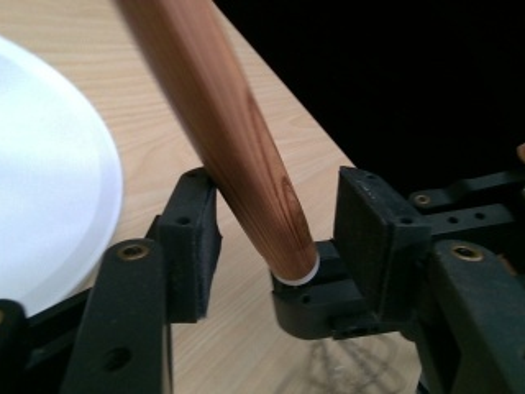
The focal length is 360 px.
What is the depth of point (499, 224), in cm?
13.1
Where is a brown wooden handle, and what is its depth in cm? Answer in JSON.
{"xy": [182, 43], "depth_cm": 7.1}
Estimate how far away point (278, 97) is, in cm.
43.5
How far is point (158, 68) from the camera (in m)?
0.07
